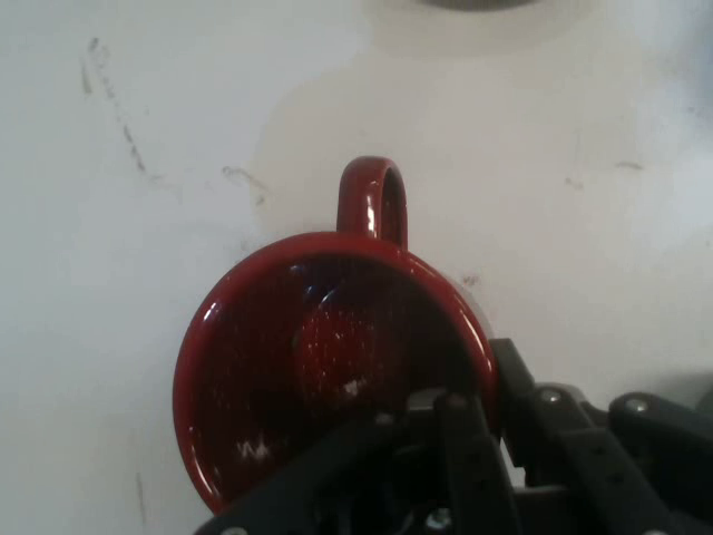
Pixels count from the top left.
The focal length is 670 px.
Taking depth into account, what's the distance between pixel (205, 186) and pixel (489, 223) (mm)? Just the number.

140

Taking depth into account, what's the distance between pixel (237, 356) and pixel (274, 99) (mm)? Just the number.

163

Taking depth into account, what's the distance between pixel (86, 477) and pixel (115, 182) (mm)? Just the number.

148

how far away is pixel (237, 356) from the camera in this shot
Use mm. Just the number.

210

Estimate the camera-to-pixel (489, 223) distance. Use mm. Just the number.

303

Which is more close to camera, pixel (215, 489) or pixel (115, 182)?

pixel (215, 489)

